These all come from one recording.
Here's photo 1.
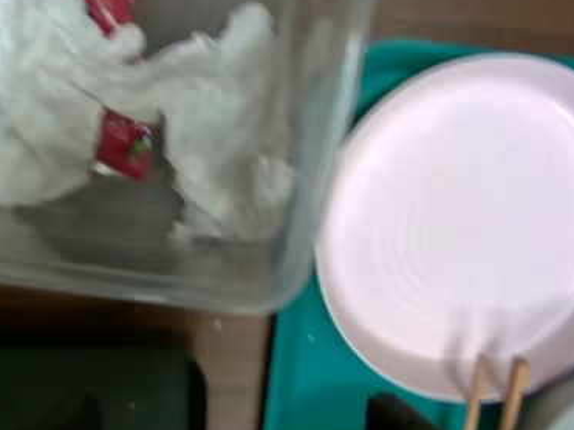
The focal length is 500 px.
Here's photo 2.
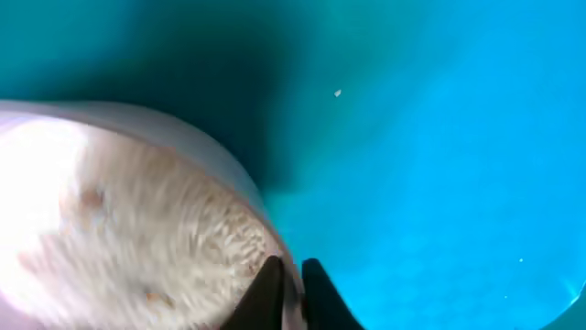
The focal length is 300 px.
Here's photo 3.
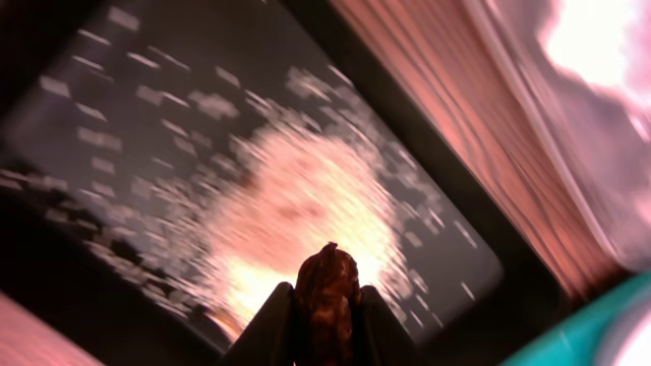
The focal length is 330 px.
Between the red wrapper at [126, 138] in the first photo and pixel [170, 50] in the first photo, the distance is 1.9 inches.
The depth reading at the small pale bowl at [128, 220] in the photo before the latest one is 4.0 inches.
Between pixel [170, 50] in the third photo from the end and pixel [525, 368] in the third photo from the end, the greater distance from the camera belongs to pixel [525, 368] in the third photo from the end.
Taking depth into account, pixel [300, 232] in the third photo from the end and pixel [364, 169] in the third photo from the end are 3.9 inches apart.
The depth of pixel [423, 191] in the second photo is 4.8 inches.
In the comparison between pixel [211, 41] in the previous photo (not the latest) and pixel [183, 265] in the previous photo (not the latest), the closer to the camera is pixel [211, 41] in the previous photo (not the latest).
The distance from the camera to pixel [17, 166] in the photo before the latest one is 3.6 inches.
